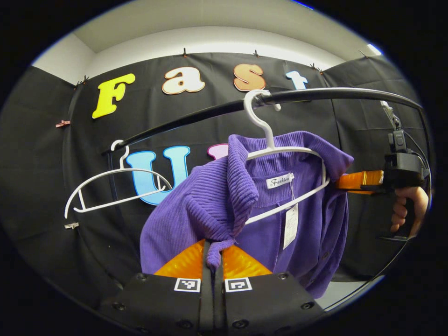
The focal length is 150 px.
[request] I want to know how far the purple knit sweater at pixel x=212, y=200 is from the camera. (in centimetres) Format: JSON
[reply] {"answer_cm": 13.2}
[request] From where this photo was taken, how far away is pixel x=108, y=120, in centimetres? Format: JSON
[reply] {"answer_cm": 65.2}
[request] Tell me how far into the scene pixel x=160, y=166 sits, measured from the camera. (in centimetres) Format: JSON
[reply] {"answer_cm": 70.1}
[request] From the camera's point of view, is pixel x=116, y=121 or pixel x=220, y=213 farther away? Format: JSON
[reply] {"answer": "pixel x=116, y=121"}
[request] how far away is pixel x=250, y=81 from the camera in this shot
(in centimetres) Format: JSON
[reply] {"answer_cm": 82.9}
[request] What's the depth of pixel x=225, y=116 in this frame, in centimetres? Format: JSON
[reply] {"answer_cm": 78.3}
